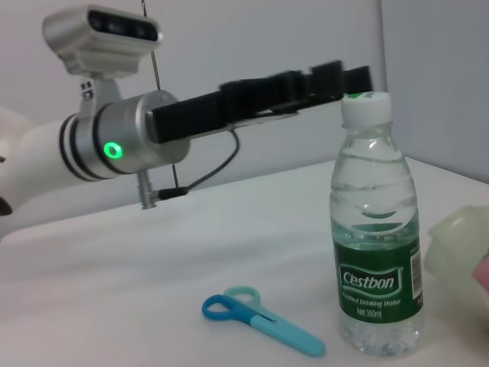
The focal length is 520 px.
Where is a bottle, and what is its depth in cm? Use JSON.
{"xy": [373, 195], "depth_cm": 33.3}
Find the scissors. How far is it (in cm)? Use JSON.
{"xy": [248, 311], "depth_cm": 42.2}
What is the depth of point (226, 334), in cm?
40.9
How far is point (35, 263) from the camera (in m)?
0.59
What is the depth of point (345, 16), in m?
0.82
